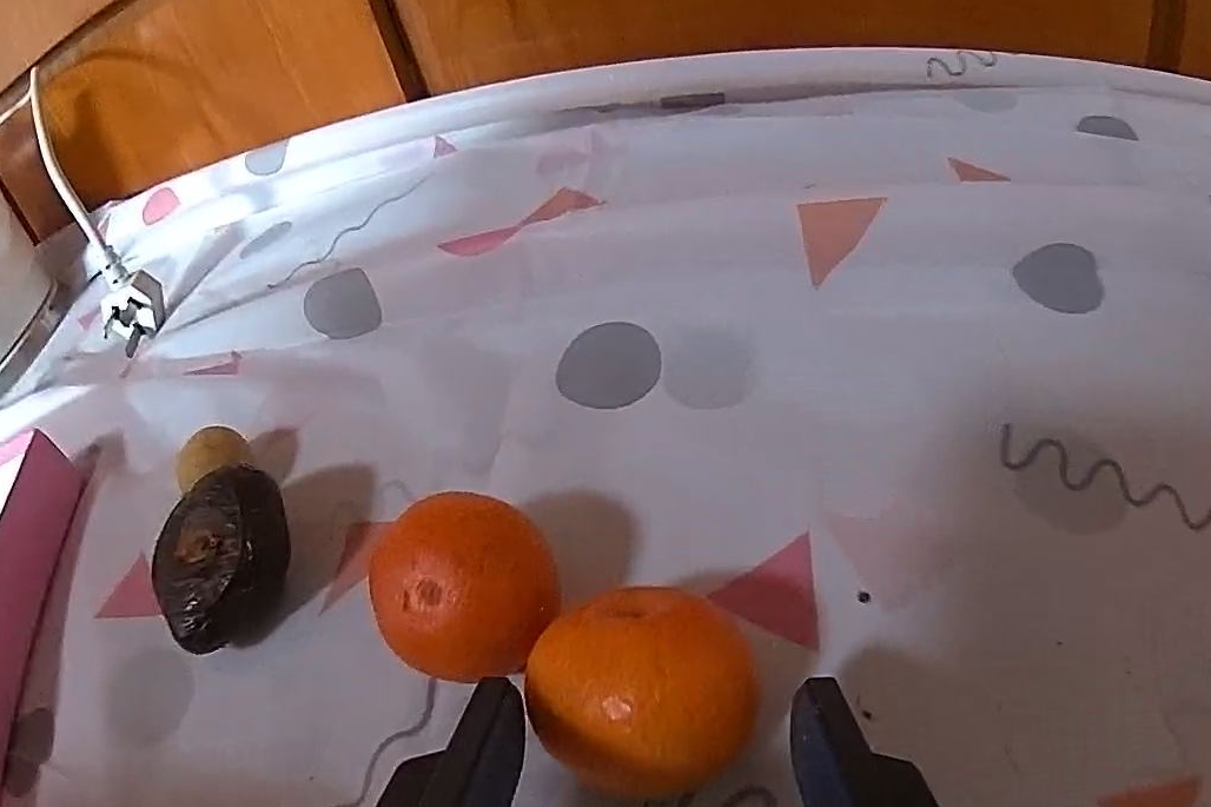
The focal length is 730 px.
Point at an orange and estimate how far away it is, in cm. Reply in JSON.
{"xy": [642, 686], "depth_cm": 11.3}
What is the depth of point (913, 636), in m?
0.142
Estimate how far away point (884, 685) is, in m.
0.137
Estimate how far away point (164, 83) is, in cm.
30.7
